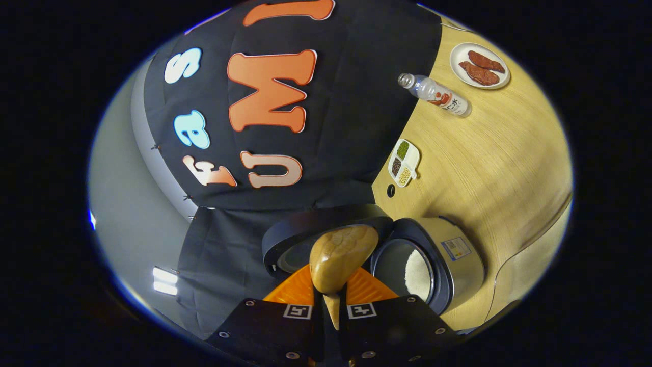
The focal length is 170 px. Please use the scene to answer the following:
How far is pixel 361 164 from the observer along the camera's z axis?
786 mm

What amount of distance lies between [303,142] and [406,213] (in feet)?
1.677

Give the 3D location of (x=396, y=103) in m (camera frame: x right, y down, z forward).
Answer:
(0.259, -0.357, 0.504)

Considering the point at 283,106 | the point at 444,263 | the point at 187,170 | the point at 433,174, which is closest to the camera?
the point at 444,263

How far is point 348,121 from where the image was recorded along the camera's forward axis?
585 millimetres

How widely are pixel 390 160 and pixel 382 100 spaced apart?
0.289m

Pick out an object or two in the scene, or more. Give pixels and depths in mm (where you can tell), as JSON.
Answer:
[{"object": "small bottle", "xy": [435, 96], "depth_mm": 222}, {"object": "wooden table", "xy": [499, 163]}, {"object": "small divided dish", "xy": [404, 163], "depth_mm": 542}, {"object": "open cooker", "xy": [448, 265], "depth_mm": 151}]

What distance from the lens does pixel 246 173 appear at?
752mm

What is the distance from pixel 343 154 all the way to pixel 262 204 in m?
0.611

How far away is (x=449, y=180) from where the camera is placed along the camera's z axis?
33.7 centimetres

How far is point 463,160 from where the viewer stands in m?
0.284

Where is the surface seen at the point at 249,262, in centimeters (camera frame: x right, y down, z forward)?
(-46.9, 51.9, 80.6)

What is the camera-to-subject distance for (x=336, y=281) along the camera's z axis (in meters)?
0.089

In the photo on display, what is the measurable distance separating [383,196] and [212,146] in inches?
33.67

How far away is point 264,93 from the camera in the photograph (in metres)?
0.449

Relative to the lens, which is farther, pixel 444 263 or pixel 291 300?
pixel 444 263

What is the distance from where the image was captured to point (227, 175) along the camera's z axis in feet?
2.468

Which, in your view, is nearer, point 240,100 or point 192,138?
point 240,100
